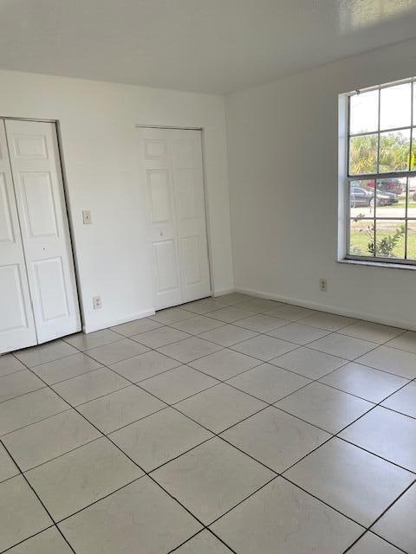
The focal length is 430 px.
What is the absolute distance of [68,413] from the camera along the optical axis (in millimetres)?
2613

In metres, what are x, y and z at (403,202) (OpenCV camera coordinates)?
(1.61, -0.62, 3.55)

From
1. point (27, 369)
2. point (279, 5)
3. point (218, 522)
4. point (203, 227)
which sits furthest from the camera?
point (203, 227)

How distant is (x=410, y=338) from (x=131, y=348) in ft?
7.47

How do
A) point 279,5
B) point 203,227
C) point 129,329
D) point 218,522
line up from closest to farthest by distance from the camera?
point 218,522 → point 279,5 → point 129,329 → point 203,227

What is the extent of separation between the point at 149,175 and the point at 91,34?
174cm

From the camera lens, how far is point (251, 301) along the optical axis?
479cm

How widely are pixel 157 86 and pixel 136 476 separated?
351 centimetres

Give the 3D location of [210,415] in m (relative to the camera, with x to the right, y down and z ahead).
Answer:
(0.01, 0.80, 2.49)

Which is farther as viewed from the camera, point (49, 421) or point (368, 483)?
point (49, 421)

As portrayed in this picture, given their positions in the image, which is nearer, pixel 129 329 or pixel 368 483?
pixel 368 483

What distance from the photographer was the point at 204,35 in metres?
2.84

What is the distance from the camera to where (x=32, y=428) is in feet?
8.10

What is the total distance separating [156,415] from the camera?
99.0 inches

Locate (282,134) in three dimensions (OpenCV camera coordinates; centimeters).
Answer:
(74, -142, 427)

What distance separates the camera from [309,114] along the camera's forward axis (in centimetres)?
400

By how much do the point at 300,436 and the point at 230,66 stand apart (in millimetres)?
2961

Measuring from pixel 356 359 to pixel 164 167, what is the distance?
2.68 metres

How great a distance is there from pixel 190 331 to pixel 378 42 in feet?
9.15

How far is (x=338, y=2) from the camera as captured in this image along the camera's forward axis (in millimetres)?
2457

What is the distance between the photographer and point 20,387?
3.02m

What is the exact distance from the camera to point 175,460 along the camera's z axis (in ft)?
6.92

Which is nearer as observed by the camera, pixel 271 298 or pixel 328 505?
pixel 328 505
